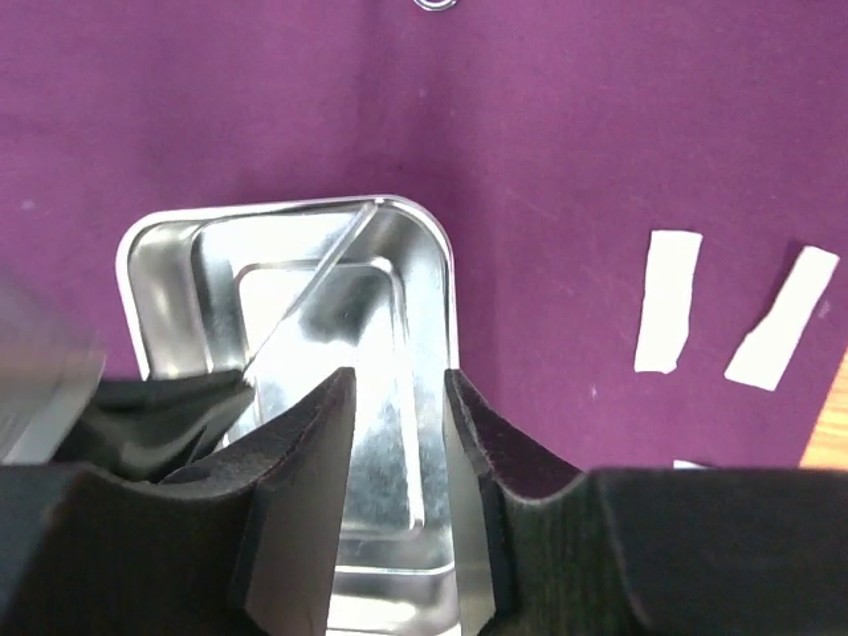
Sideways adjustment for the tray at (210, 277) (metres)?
left: 0.110m
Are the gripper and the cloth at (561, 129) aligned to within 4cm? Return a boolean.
false
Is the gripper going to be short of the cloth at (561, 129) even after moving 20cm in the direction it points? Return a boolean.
false
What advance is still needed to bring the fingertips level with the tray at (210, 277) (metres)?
~0.118m
